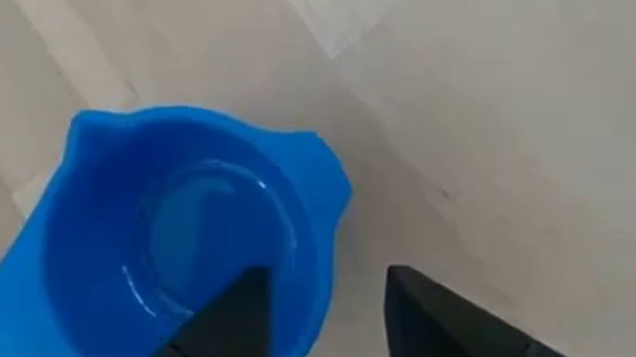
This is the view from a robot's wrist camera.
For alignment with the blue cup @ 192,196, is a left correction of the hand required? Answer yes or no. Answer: Yes.
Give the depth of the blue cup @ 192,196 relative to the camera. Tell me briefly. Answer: 13.3 centimeters, roughly.
